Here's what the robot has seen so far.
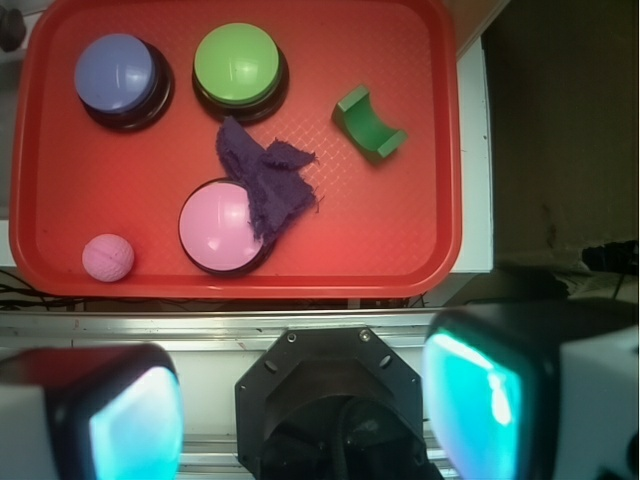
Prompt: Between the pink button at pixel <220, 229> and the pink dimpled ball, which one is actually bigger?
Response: the pink button

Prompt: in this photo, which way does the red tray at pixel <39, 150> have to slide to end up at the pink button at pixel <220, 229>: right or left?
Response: right

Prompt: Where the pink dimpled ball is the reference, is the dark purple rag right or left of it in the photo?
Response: right

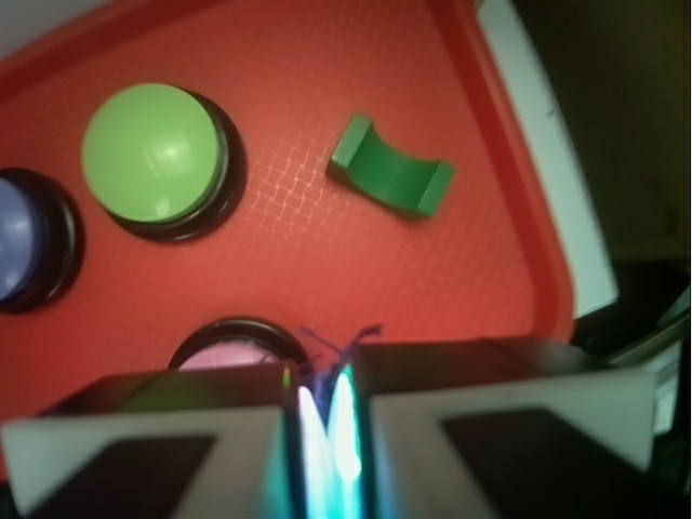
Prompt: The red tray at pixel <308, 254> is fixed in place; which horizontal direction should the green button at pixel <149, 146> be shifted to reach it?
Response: right

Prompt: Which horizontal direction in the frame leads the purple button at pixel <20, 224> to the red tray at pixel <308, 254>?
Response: right

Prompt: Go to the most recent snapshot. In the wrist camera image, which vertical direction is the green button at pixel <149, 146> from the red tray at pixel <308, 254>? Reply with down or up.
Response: up

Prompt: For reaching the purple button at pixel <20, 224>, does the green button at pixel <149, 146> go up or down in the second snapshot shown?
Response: down

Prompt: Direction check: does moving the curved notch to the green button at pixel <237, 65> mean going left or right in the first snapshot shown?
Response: left

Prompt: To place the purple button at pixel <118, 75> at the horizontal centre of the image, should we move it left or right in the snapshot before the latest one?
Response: right

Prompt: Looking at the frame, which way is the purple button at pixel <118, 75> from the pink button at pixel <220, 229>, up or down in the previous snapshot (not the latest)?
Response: up

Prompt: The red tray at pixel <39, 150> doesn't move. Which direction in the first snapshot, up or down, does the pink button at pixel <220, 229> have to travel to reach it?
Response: up

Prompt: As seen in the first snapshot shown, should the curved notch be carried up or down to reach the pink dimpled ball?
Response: down

